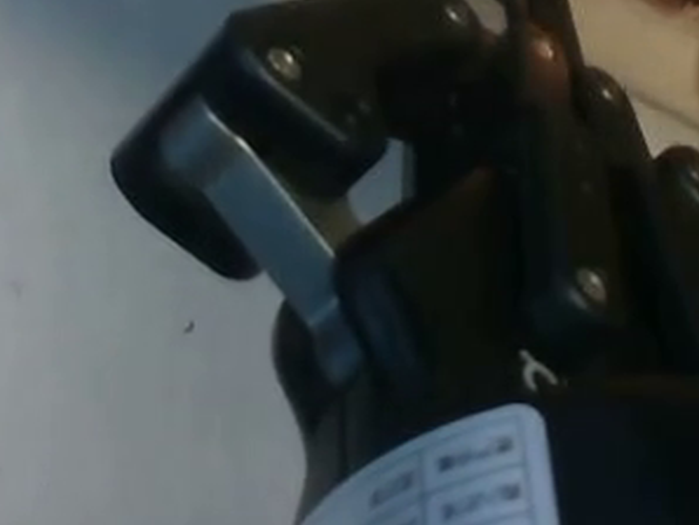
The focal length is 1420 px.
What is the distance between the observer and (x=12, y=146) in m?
0.43

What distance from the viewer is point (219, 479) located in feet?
1.43

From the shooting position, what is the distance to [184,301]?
433 mm

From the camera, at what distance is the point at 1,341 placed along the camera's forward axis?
43.0cm

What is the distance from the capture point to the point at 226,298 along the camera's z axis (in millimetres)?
433

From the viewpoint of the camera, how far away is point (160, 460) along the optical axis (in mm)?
435

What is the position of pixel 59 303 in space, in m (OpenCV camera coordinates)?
(-0.088, 0.012, 0.431)

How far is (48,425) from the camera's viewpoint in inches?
17.01

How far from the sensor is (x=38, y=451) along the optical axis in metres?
0.43

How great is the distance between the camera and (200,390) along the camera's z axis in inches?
17.09
